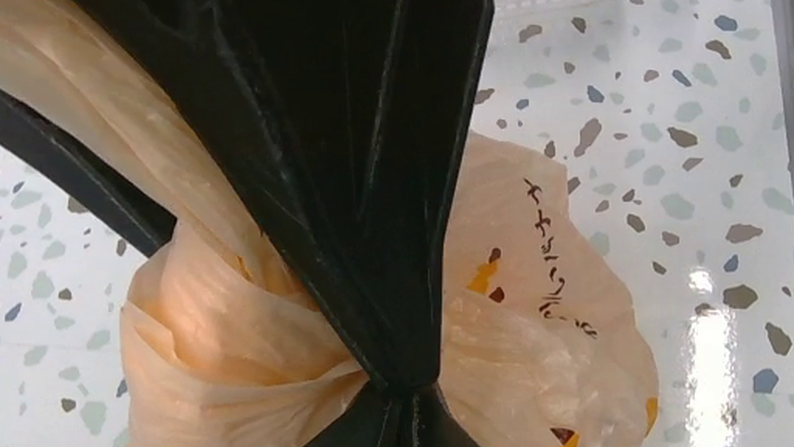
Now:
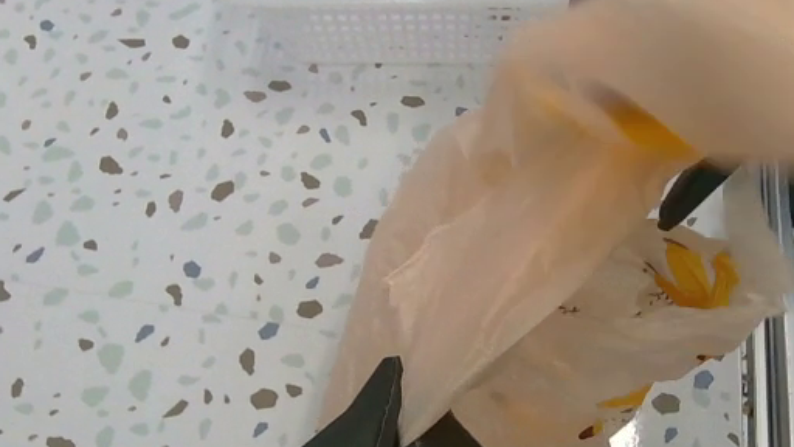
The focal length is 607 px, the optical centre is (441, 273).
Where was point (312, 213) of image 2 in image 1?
hidden
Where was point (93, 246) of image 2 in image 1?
[68, 295]
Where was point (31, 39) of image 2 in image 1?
out of view
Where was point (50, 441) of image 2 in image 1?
out of view
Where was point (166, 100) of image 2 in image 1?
hidden
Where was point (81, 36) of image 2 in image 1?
hidden
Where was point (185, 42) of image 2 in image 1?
hidden
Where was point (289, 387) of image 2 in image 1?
hidden
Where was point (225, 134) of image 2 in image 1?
hidden
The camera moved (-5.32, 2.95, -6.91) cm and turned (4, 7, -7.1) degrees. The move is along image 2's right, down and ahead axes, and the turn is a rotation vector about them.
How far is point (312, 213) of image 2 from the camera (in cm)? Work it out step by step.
Match in image 1: hidden, so can't triangulate
Estimated depth ~ 47.7 cm
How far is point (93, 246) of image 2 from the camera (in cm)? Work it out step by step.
Match in image 1: (68, 295)
Lens distortion: small
Without the rotation = (68, 295) rotated by (-4, -7, 7.1) degrees = (-47, 286)
Parallax in x = -47 - 93 = -140 px
Pixels from centre = -47 - 441 = -488 px
Depth = (focal length * move right - pixels from centre * move ahead) / parallax = (607 * (-5.32) - (-488) * (-6.91)) / (-140) = (-3229.24 - 3372.08) / (-140) = -6601.32 / (-140) = 47.2 cm
